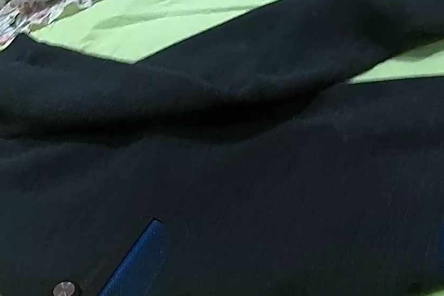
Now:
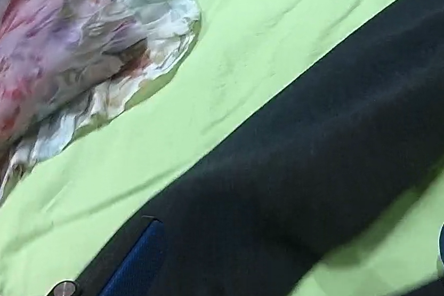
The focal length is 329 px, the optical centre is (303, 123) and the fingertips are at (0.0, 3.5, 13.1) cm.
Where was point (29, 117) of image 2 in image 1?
out of view
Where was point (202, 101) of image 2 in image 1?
out of view
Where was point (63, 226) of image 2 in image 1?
[176, 16]
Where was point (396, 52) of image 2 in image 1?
out of view
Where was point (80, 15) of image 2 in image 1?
out of view
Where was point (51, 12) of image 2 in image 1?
out of view
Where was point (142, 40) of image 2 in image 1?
out of view
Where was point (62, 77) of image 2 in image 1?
out of view
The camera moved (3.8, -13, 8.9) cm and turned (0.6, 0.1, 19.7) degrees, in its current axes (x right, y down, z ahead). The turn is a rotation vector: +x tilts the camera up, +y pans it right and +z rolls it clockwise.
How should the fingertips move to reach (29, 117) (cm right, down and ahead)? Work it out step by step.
Match in image 1: out of view, so can't triangulate
Estimated depth ≈ 20.9 cm
Right of the camera ≈ -23.4 cm
Down from the camera ≈ -0.5 cm
From the fingertips = (right, down, depth) - fingertips = (-23.4, -0.5, 20.9) - (0.0, 3.5, 13.1) = (-23.4, -4.0, 7.8) cm
Between the fingers? no
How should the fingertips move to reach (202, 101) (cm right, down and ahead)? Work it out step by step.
Match in image 1: out of view, so can't triangulate
Estimated depth ≈ 22.2 cm
Right of the camera ≈ -7.0 cm
Down from the camera ≈ -1.6 cm
From the fingertips = (right, down, depth) - fingertips = (-7.0, -1.6, 22.2) - (0.0, 3.5, 13.1) = (-7.0, -5.1, 9.1) cm
Between the fingers? no
